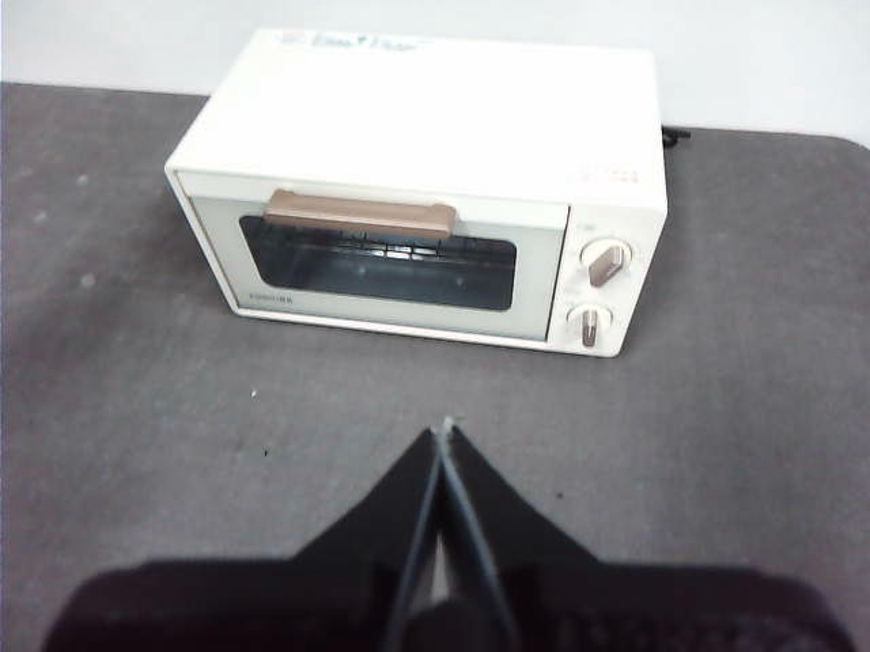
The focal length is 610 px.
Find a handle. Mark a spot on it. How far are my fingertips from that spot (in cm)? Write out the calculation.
Where the fingertips would meet: pixel (445, 442), depth ≈ 13.4 cm
Handle: pixel (288, 209), depth ≈ 44.1 cm
Forward = object depth - fingertip depth = 44.1 - 13.4 = 30.7 cm
Right of the fingertips ≈ -11.3 cm
Down from the fingertips ≈ -10.8 cm
Straight-line distance = sqrt(forward^2 + right^2 + down^2) = sqrt(30.7^2 + (-11.3)^2 + (-10.8)^2) = 34.5 cm
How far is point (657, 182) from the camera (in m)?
0.432
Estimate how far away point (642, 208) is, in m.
0.418
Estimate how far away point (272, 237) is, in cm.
49.7
